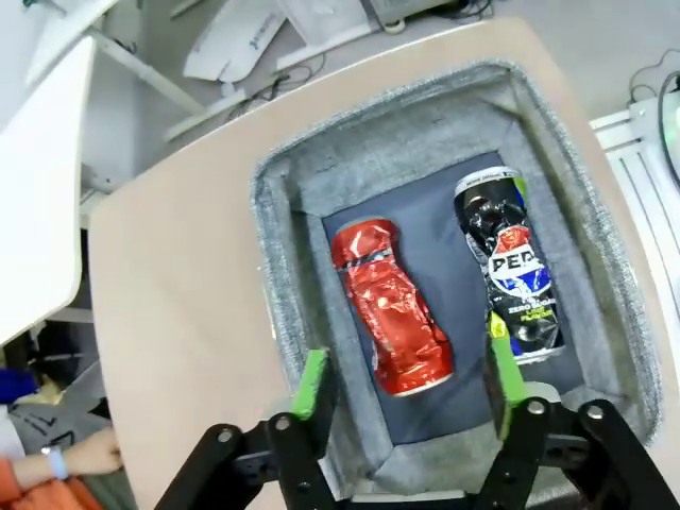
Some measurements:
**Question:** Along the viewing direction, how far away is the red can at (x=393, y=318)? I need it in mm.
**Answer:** Estimated at 263 mm.

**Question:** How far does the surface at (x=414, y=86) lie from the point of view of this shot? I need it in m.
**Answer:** 0.245 m or so.

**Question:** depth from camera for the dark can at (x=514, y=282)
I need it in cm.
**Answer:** The camera is 23.4 cm from the dark can at (x=514, y=282).

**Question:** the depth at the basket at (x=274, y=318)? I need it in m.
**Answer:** About 0.252 m.

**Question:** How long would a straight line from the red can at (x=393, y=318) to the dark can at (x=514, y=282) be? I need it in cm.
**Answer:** I'd say 8.6 cm.

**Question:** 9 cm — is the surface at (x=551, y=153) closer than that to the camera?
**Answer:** Nope

